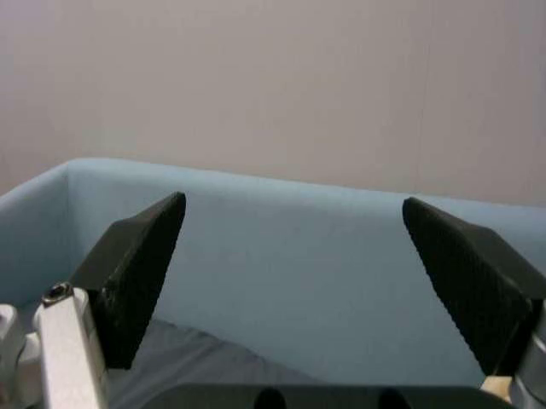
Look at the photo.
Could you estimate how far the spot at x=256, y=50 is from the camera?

Approximately 80.8 centimetres.

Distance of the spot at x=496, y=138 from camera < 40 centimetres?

No.

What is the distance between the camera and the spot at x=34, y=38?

Approximately 107.3 centimetres.

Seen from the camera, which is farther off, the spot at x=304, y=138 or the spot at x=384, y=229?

The spot at x=304, y=138.

